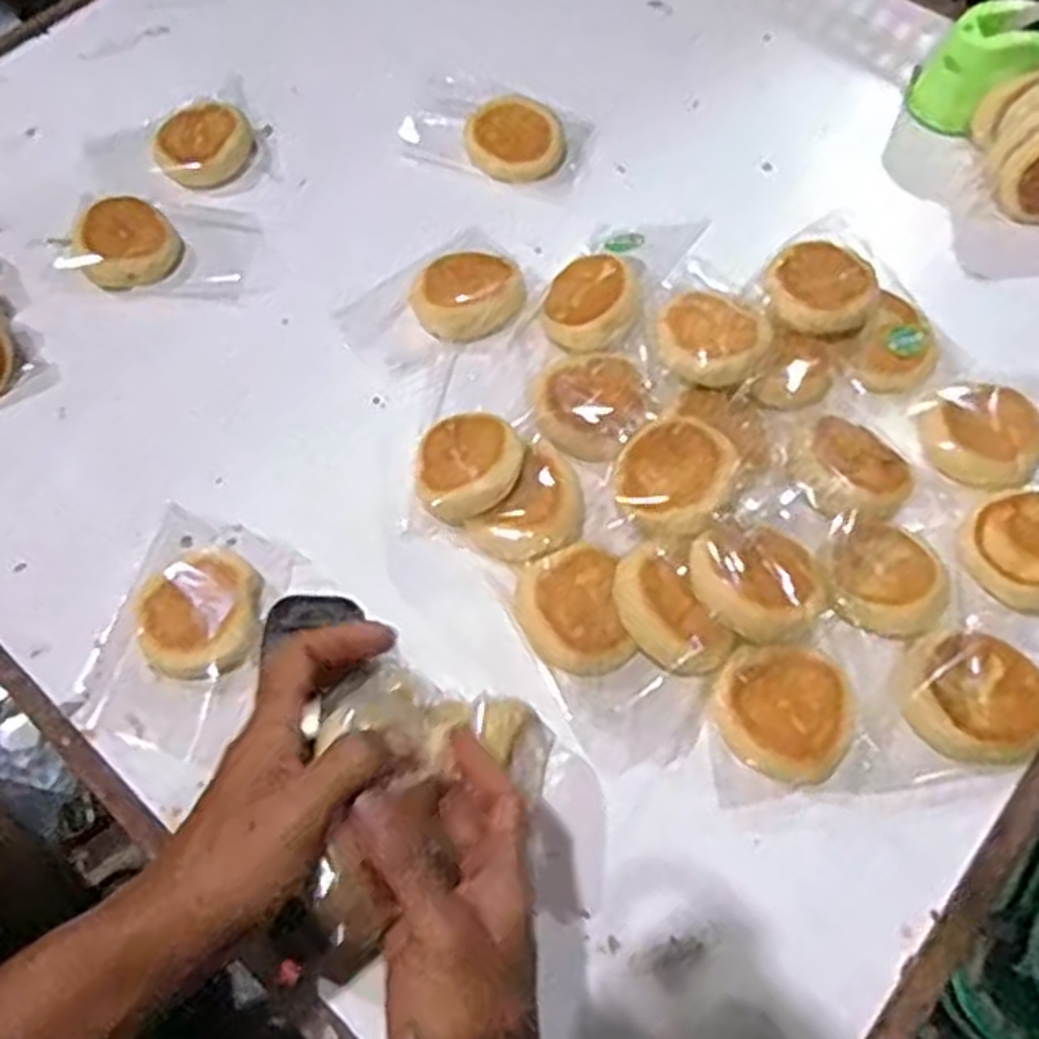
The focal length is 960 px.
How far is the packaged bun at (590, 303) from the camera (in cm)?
88.3
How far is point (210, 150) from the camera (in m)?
0.972
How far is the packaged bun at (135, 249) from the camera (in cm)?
92.8
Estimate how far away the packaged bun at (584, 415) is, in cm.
82.9
